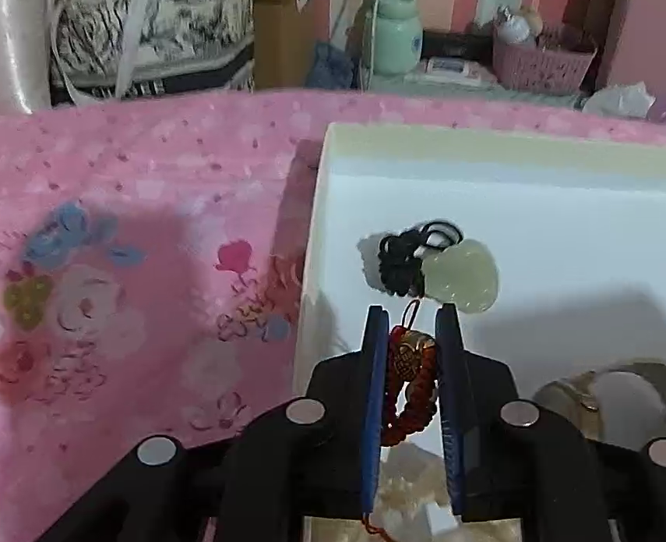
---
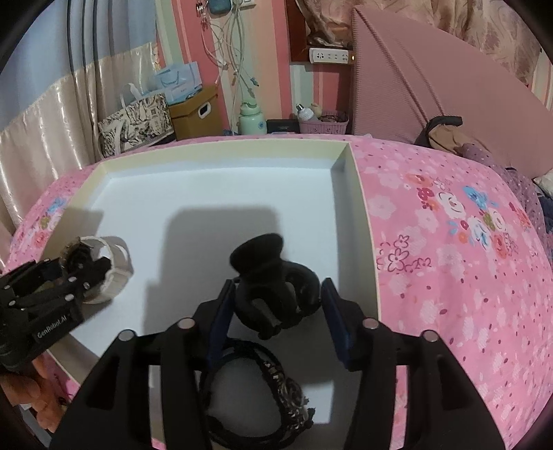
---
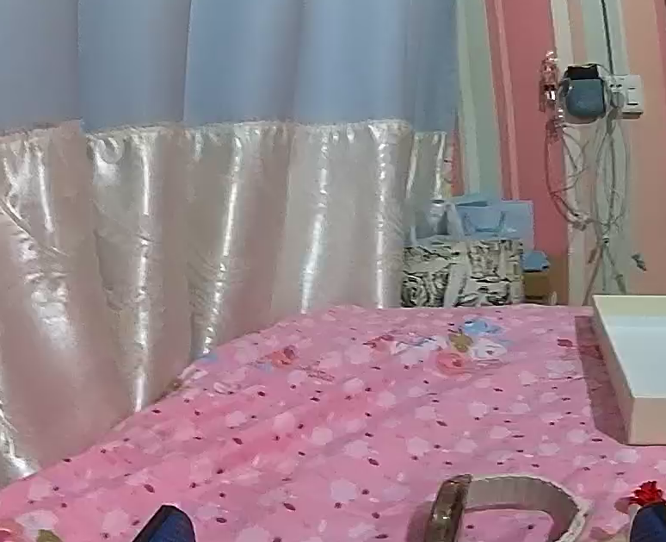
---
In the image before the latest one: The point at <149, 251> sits 16.2 centimeters from the camera.
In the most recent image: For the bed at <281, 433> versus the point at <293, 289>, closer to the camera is the bed at <281, 433>.
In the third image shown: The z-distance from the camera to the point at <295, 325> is 59.3 centimeters.
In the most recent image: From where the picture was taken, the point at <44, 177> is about 31.2 centimeters away.
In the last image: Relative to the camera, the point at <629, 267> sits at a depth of 105.7 centimeters.
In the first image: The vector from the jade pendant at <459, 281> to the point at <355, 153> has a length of 8.2 centimeters.
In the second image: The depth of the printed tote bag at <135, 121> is 44.6 centimeters.
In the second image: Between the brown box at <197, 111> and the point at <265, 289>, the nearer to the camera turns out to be the point at <265, 289>.
